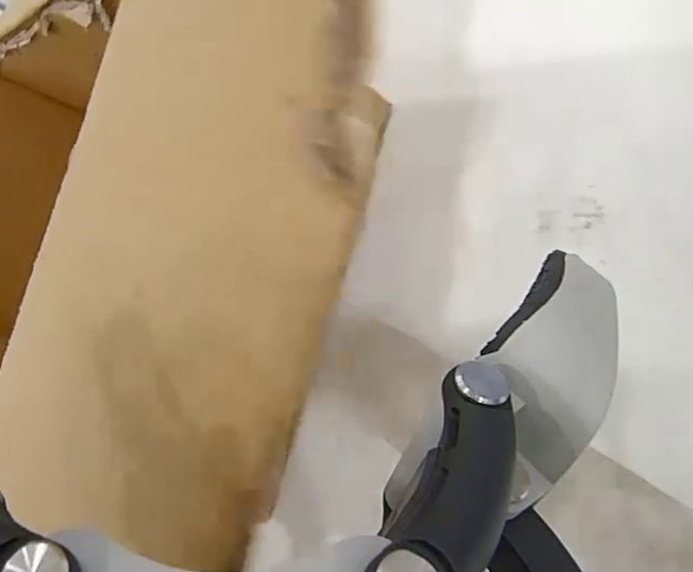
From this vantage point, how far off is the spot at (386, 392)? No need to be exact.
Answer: 0.26 m
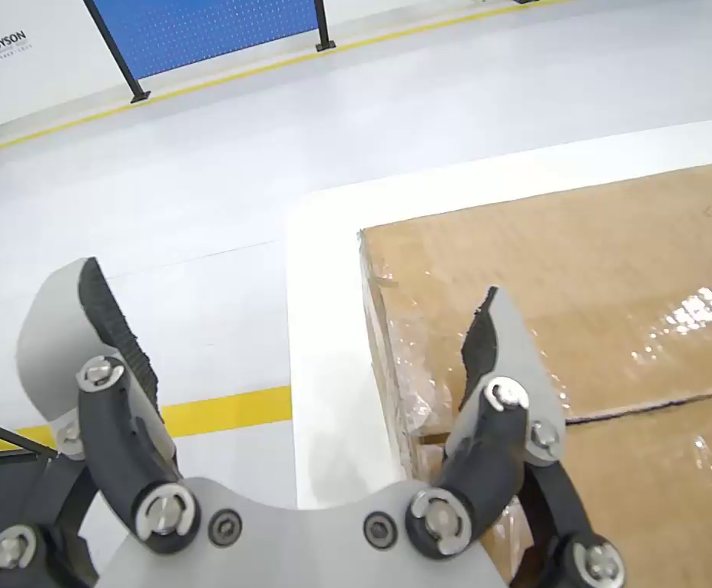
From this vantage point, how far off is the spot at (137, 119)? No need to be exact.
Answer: 2.20 m
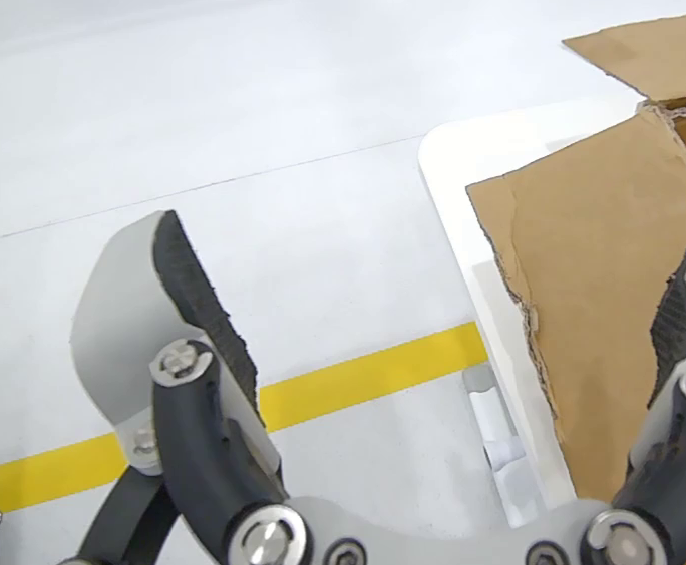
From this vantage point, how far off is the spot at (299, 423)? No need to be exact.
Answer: 1.02 m
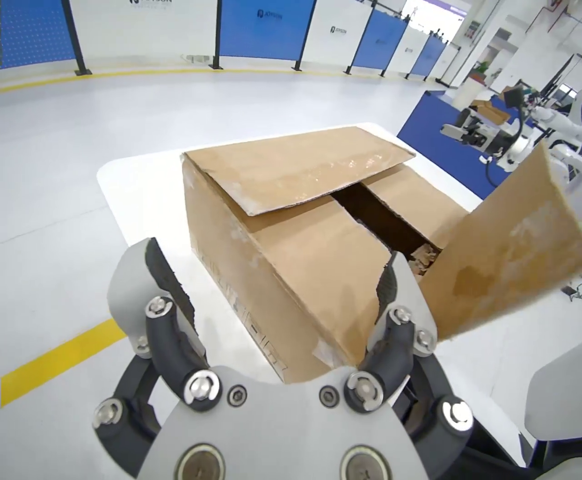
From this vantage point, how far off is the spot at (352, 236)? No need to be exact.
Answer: 0.21 m
